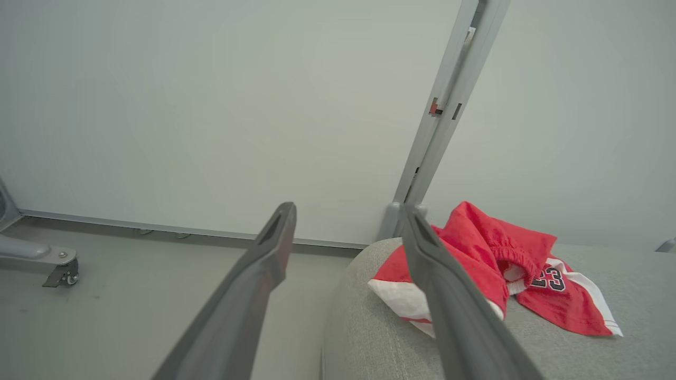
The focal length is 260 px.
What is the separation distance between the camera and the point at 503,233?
290mm

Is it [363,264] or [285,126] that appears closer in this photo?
[363,264]

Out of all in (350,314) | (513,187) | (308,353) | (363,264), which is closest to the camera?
(350,314)

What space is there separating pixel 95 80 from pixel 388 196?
655 mm

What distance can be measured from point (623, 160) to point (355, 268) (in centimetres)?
76.4

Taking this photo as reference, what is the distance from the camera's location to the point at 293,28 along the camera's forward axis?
1.472ft

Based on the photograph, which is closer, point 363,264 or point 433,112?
point 363,264

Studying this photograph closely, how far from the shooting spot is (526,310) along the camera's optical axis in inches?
11.14

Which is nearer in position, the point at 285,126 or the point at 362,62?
the point at 362,62

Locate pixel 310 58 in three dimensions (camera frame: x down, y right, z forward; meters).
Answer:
(-0.243, -0.049, 0.476)

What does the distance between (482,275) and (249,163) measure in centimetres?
50.4

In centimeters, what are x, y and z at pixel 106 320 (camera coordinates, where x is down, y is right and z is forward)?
(27.5, -48.4, 52.0)

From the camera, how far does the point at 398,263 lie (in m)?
0.282

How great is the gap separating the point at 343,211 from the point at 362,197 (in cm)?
6.3

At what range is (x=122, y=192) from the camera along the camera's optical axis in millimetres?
604

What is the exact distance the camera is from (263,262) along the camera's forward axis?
0.257ft

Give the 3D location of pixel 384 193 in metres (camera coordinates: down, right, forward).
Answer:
(0.010, 0.120, 0.645)

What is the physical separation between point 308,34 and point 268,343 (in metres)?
0.619

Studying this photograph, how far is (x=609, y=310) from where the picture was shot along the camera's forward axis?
0.277m

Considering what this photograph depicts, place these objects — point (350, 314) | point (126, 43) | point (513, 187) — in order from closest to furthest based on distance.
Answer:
point (350, 314) → point (126, 43) → point (513, 187)

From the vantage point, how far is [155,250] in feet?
2.257

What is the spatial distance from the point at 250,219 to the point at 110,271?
1.164 ft

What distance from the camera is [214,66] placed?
1.552 ft
